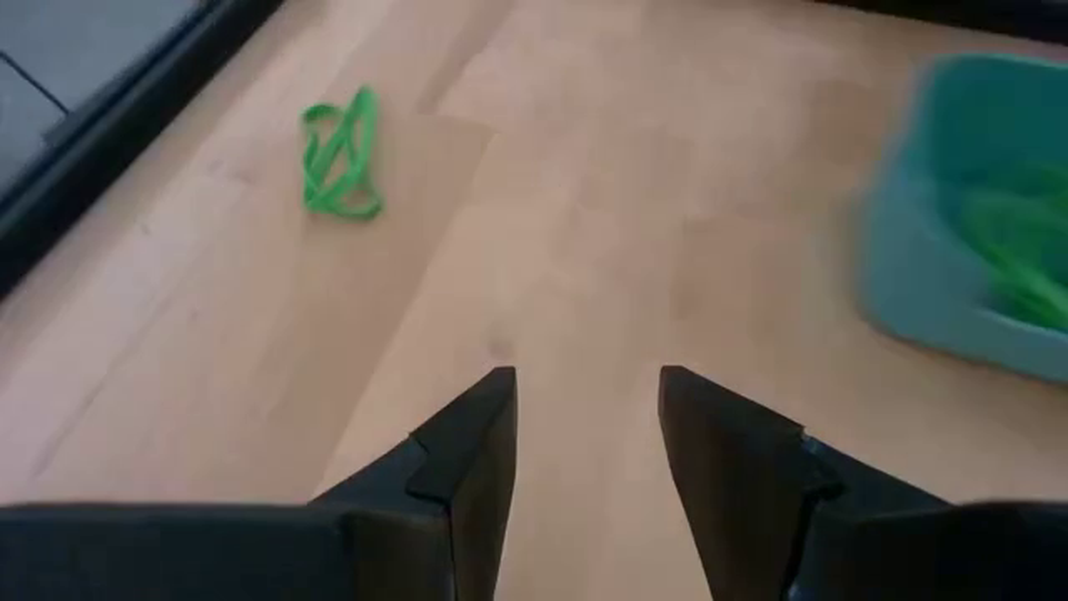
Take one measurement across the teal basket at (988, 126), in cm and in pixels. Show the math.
Real size: about 11.1 cm
Edge pixels: (963, 55), (963, 356)
Size in pixels = 356 - 55 = 301 px
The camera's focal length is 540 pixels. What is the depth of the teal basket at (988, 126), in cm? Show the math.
Depth = focal length * real size / size in pixels = 540 * 11.1 / 301 = 19.9 cm
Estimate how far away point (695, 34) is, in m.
0.300
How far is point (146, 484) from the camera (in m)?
0.181
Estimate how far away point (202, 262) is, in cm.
22.5
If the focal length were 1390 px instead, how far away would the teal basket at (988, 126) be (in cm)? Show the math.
Depth = focal length * real size / size in pixels = 1390 * 11.1 / 301 = 51.3 cm
